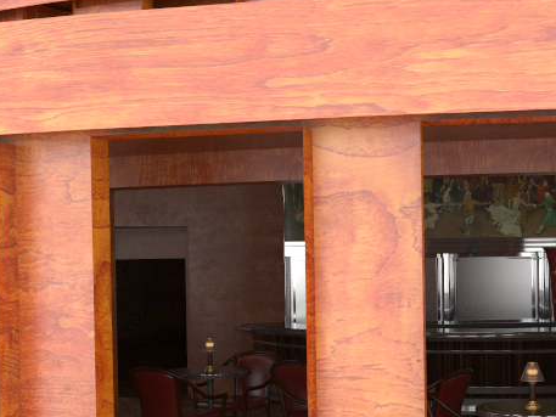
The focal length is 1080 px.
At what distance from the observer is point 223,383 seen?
1533cm

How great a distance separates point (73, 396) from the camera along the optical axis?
434cm

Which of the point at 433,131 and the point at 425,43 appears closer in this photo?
the point at 425,43

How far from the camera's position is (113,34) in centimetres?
410

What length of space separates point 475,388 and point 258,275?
3916 mm

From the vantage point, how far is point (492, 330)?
13079 mm

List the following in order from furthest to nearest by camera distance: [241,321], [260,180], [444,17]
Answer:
[241,321] → [260,180] → [444,17]

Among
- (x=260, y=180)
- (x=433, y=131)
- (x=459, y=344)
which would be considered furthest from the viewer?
(x=459, y=344)

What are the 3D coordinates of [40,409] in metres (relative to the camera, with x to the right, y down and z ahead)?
(-0.97, 0.82, 4.38)

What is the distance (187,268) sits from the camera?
624 inches

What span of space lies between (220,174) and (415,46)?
3134mm

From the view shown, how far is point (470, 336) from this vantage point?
41.4ft

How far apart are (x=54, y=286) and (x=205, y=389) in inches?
440

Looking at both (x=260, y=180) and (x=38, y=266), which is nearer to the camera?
(x=38, y=266)

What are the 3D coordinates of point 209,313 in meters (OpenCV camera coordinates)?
(-0.97, 1.50, 15.37)

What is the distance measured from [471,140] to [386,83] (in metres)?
2.68

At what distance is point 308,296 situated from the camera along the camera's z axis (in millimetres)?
3971

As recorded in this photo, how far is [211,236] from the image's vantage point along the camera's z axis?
50.6ft

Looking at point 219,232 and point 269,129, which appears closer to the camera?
point 269,129

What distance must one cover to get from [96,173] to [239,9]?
85 centimetres

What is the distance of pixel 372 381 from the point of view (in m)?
4.02

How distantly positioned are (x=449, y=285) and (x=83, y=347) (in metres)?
11.9

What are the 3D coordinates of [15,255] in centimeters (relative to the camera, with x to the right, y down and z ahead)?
(-107, 19, 442)
